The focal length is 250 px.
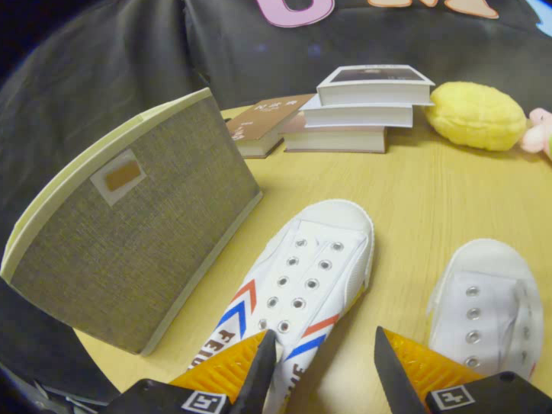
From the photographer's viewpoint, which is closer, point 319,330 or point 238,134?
point 319,330

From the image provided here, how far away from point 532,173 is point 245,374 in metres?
0.42

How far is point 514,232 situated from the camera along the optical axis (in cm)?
16.8

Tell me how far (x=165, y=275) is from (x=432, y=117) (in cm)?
42.5

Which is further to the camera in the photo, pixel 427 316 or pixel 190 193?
pixel 190 193

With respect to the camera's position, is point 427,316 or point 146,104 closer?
point 427,316

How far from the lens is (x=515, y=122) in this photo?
0.21 m

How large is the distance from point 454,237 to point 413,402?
0.657 feet

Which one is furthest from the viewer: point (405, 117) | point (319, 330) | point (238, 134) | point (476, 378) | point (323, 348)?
point (238, 134)

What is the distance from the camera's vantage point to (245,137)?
42.9 cm

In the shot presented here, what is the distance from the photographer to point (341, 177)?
0.32 metres

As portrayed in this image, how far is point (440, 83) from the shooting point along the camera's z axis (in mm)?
528

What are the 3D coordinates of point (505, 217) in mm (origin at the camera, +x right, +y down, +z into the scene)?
(242, 3, 185)

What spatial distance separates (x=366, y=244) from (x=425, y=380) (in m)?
0.12

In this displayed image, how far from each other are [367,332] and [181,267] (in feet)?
0.64

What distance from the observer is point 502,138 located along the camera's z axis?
0.24m

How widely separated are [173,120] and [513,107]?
435 millimetres

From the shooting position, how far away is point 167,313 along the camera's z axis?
9.02 inches

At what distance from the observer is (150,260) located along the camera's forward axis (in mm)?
210

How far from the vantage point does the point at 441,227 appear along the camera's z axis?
0.21 metres

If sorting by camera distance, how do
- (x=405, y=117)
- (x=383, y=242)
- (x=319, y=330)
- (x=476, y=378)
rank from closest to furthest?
(x=476, y=378) → (x=319, y=330) → (x=383, y=242) → (x=405, y=117)

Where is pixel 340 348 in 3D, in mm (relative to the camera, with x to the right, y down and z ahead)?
(46, 126, 161)

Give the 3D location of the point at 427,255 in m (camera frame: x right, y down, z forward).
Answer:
(0.137, 0.048, 0.194)
